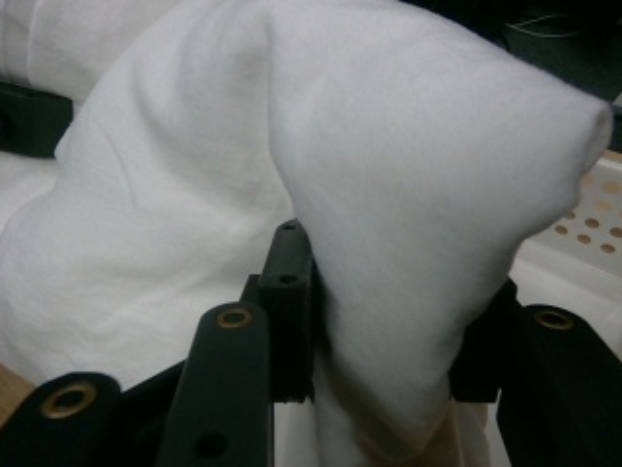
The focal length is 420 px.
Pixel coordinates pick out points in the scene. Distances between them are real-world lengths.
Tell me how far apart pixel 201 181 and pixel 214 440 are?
8.8cm

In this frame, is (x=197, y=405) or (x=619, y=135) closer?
(x=197, y=405)

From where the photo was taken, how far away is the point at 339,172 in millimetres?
71

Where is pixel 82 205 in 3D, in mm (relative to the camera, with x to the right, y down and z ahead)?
(-71, -9, 134)

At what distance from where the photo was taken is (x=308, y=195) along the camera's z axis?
78 millimetres

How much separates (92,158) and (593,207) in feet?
0.90

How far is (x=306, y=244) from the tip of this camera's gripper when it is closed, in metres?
0.03

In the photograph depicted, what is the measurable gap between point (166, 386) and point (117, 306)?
0.256 feet

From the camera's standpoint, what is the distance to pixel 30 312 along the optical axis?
139mm

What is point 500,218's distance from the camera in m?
0.06

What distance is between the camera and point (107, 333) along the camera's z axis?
13.4 cm

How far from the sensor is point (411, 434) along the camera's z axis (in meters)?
0.08

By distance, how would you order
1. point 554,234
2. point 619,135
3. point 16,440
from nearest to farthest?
point 16,440 → point 554,234 → point 619,135

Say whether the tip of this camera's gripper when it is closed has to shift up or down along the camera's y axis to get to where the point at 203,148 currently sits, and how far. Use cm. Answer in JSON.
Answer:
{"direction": "up", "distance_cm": 3.0}

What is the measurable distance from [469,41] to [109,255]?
0.12 metres

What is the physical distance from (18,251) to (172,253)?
56mm

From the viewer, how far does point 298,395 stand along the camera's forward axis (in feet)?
0.25

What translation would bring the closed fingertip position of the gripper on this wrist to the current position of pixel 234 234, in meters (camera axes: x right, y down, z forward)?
(-0.034, -0.006, 0.004)

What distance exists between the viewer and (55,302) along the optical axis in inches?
5.36

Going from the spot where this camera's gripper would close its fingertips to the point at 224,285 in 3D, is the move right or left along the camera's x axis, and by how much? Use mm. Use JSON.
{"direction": "left", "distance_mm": 37}

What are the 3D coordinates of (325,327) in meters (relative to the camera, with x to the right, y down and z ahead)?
(0.003, 0.019, 0.083)

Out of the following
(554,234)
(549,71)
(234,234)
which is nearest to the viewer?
(234,234)

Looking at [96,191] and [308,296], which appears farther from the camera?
[96,191]

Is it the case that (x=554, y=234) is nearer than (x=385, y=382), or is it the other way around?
(x=385, y=382)

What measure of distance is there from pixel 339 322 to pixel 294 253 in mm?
16

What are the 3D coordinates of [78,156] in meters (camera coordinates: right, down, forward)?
(-0.073, -0.024, 0.135)

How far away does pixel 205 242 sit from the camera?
127mm
